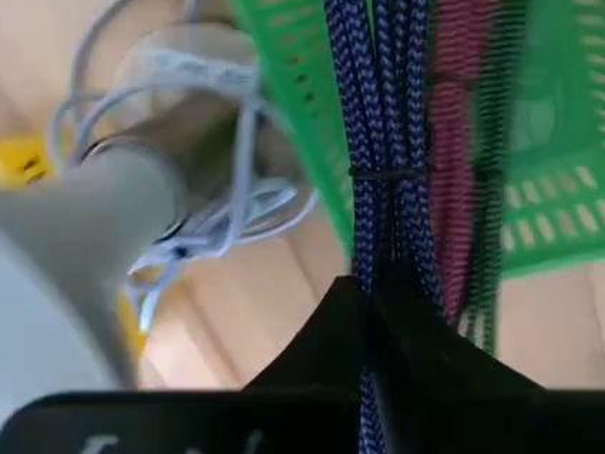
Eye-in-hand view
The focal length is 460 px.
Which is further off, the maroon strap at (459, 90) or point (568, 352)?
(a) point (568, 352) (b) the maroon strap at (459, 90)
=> (a)
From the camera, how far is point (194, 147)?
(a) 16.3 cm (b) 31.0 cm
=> (a)
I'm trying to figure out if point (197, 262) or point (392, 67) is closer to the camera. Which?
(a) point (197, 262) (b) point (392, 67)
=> (b)
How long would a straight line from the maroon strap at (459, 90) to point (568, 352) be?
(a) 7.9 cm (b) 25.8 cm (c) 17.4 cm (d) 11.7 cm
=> (c)
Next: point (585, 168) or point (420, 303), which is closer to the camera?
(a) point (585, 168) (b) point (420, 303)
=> (b)
